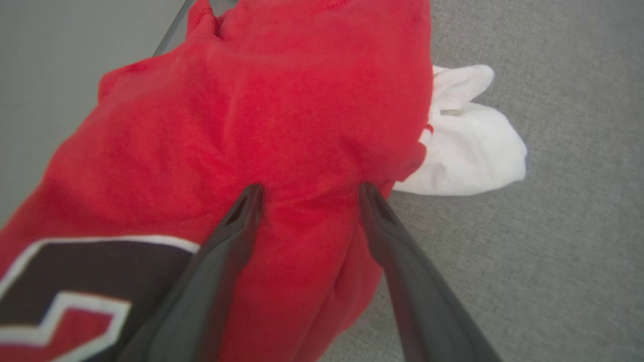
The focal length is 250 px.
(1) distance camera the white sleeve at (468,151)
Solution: 0.120 m
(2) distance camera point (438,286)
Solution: 0.061 m
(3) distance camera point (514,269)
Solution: 0.132 m
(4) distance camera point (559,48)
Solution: 0.163 m
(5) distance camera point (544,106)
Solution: 0.151 m
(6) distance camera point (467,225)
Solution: 0.138 m
